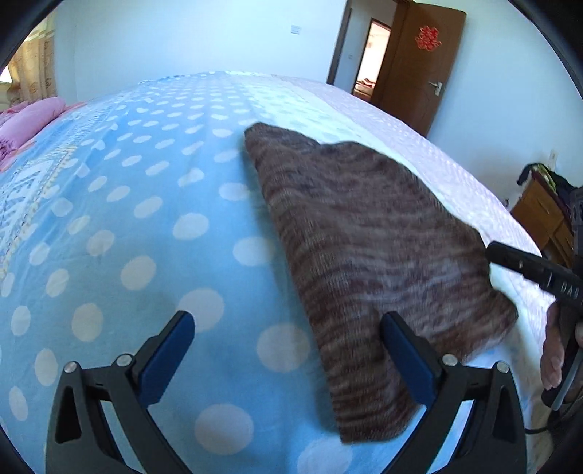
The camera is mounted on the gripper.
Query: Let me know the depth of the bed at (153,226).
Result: 16.3 centimeters
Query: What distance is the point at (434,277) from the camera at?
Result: 14.4 centimeters
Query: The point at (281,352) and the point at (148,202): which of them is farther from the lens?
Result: the point at (148,202)
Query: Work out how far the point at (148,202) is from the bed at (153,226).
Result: 3.8 centimeters
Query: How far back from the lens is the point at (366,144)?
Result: 34.7 centimeters
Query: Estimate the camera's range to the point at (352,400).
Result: 8.4 centimeters
